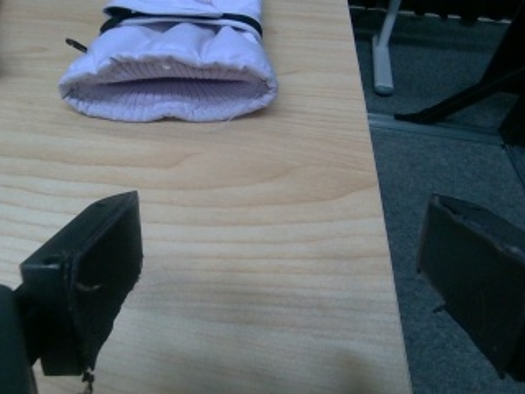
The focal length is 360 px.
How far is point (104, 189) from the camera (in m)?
0.164
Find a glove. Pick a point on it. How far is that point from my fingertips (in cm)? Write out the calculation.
Where the fingertips would meet: pixel (272, 217), depth ≈ 11.2 cm
Glove: pixel (173, 63), depth ≈ 17.5 cm
Ahead = object depth - fingertip depth = 17.5 - 11.2 = 6.3 cm
Right of the fingertips ≈ -4.4 cm
Down from the fingertips ≈ -7.2 cm
Straight-line distance = sqrt(ahead^2 + right^2 + down^2) = sqrt(6.3^2 + (-4.4)^2 + (-7.2)^2) = 10.5 cm
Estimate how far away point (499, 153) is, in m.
1.160
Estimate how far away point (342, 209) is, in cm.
15.9
